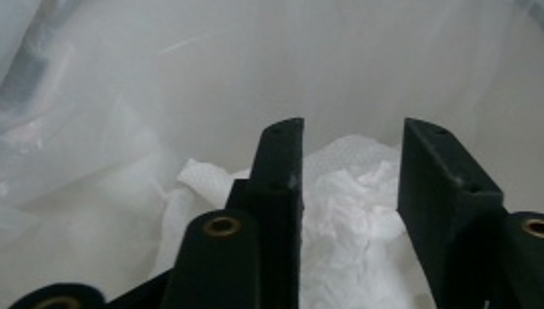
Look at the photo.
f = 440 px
is the thin glossy liner seen at (9, 149) further away than 7 cm from cam
Answer yes or no.
Yes.
is point (169, 232) further away than 30 cm from cam
Answer yes or no.
No.
is point (469, 289) further away than 14 cm from cam
Answer yes or no.
No.
